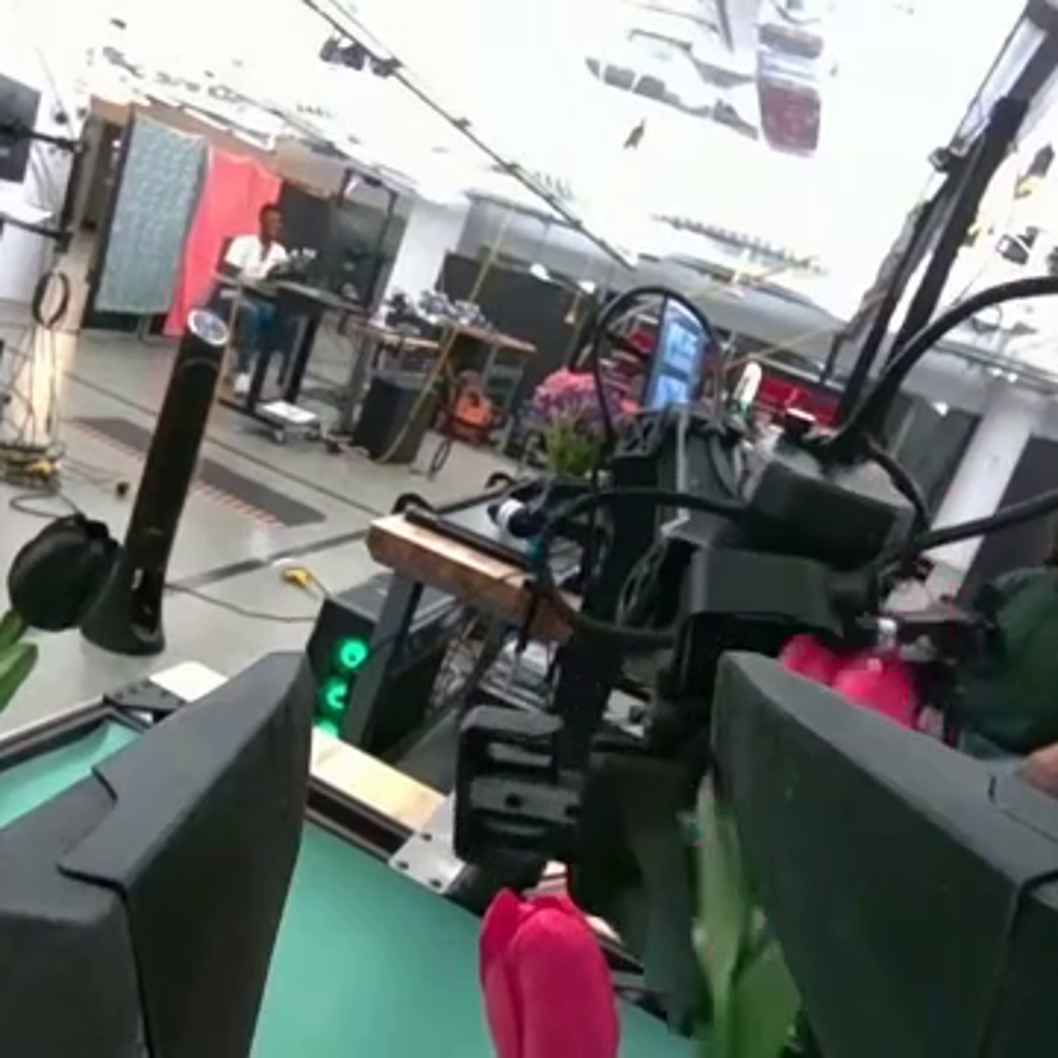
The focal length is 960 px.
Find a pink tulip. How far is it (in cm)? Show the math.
Position in the image: (527, 985)
Opposite edges: (483, 974), (606, 974)
Apparent span = 606 - 483 = 123 px
Real span ~ 3.0 cm
Distance = focal length * real span / apparent span = 960 * 3.0 / 123 = 23.4 cm
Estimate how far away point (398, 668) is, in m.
2.224
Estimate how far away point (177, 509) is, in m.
2.852
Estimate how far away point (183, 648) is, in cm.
300.2
